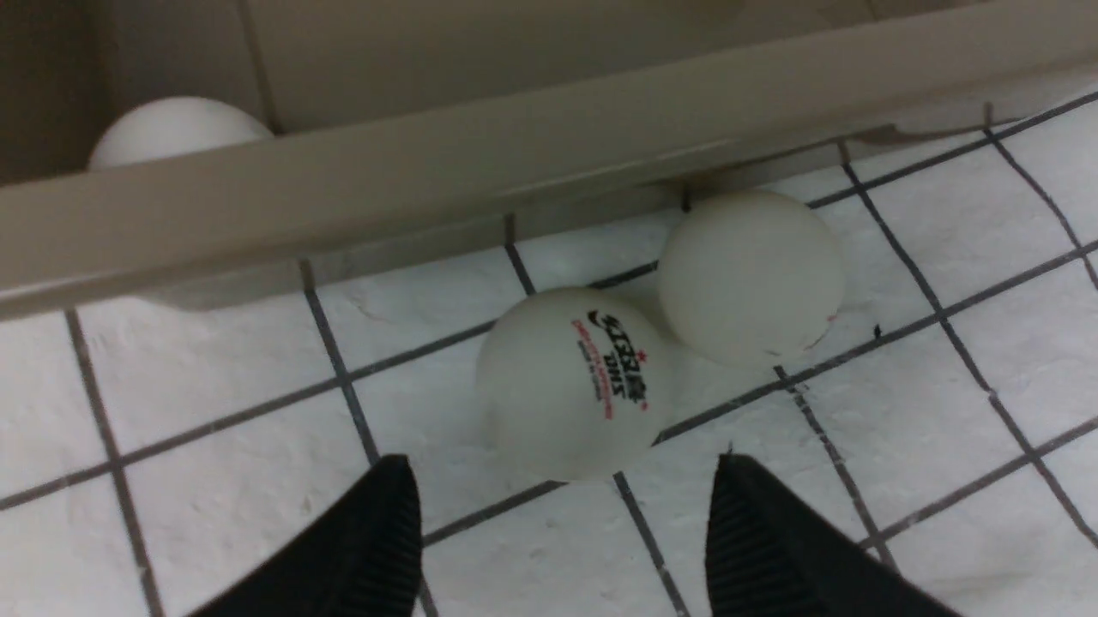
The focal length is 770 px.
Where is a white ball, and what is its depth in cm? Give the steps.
Position in the image: (752, 279)
Edge pixels: (658, 278), (844, 278)
Span in pixels = 844 - 658 = 186 px
Physical span ≈ 3.9 cm
Depth = focal length · physical span / span in pixels = 770 · 3.9 / 186 = 16.1 cm
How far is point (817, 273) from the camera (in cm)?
16.2
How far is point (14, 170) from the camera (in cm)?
13.5
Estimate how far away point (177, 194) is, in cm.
8.8
